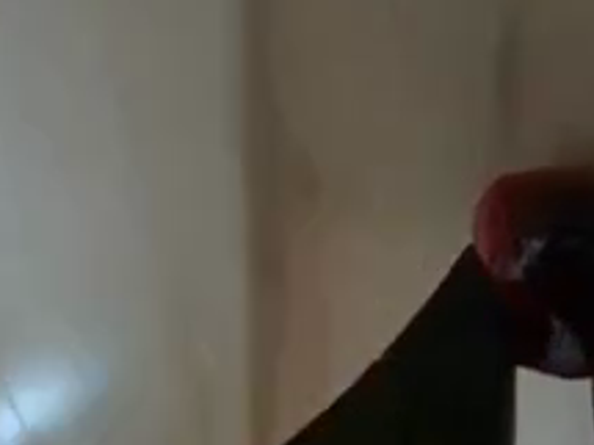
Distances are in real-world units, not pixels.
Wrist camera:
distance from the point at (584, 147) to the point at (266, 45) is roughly 1.5 in
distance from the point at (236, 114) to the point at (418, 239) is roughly 1.1 in
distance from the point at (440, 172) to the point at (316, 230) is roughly 0.9 in
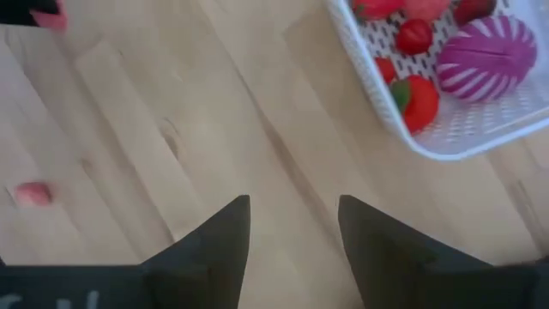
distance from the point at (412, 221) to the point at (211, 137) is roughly 7.5 in
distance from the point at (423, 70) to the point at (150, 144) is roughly 9.6 in
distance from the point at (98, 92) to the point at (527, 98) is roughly 13.4 in
